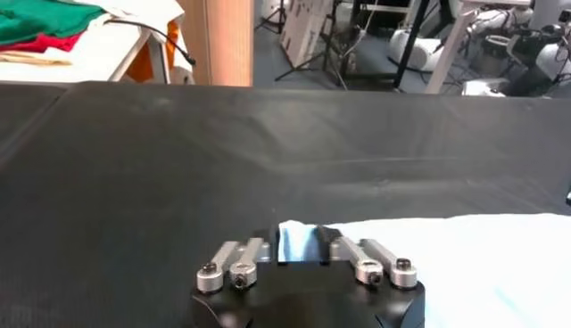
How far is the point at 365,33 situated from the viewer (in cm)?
343.3

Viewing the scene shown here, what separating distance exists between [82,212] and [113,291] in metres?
0.078

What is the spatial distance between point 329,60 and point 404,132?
1.924 m

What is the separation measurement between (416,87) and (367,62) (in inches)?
22.46

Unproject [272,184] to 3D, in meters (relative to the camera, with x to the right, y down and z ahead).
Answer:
(-0.012, 0.018, 0.271)

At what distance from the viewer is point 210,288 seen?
0.148 metres

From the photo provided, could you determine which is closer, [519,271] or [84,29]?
[519,271]

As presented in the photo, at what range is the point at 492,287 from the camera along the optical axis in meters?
0.208

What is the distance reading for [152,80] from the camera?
913mm

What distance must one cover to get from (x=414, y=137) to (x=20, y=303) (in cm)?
37.8

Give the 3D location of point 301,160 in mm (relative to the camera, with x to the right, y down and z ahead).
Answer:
(16, -4, 299)

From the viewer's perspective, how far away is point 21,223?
21.5cm

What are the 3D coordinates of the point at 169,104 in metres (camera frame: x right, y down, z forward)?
(-0.141, -0.073, 0.354)

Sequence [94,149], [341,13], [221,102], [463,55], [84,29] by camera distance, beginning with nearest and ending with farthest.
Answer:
[94,149] → [221,102] → [84,29] → [341,13] → [463,55]

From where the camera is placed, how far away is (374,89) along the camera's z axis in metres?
2.248

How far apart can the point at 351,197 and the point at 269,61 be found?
248.2 centimetres

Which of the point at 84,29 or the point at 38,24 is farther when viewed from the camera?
the point at 84,29

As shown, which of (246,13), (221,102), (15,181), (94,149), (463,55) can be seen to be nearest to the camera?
(15,181)

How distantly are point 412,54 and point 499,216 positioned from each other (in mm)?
2680

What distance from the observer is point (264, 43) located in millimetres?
2885

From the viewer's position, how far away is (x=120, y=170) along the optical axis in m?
0.265

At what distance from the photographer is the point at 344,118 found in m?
0.367

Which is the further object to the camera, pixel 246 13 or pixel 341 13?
pixel 341 13
